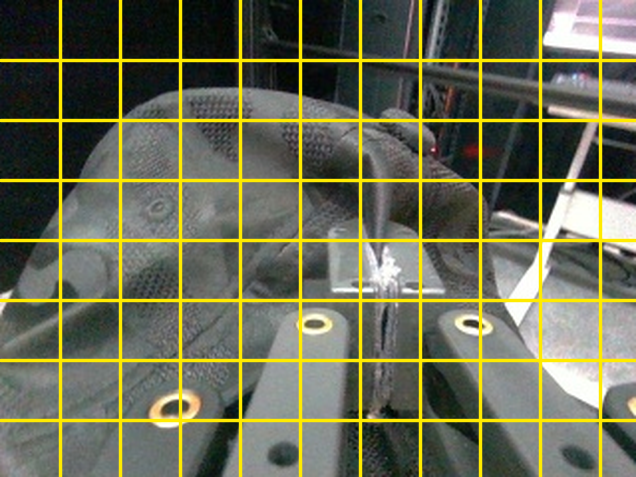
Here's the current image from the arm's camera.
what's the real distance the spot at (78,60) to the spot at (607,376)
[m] 1.72 meters
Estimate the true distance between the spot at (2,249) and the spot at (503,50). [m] 1.85 meters
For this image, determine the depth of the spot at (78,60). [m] 1.08 meters
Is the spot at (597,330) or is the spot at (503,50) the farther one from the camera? The spot at (503,50)
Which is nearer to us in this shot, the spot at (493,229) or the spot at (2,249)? The spot at (2,249)
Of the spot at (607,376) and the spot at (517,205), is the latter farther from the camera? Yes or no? Yes
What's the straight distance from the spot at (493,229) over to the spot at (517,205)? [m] 0.18 meters
